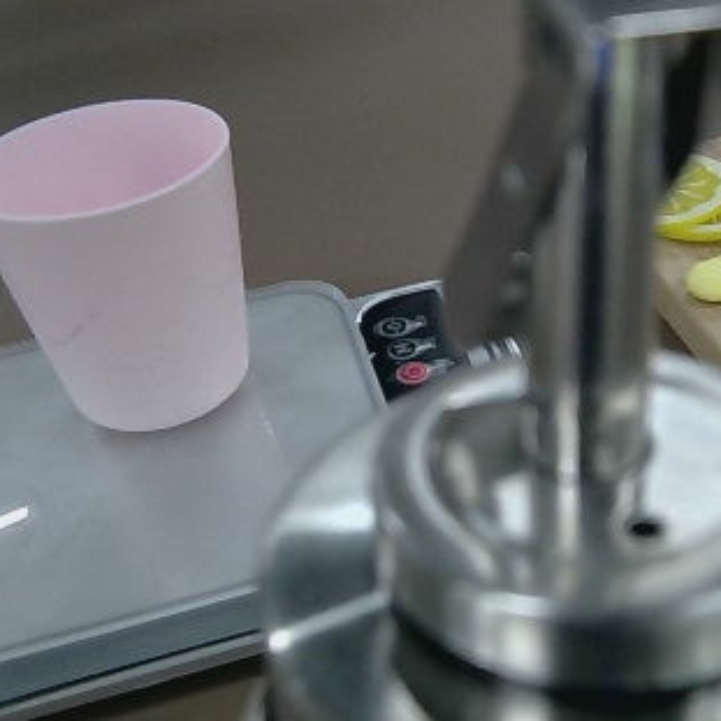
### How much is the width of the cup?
Approximately 6.5 centimetres

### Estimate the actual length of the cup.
Approximately 10.1 centimetres

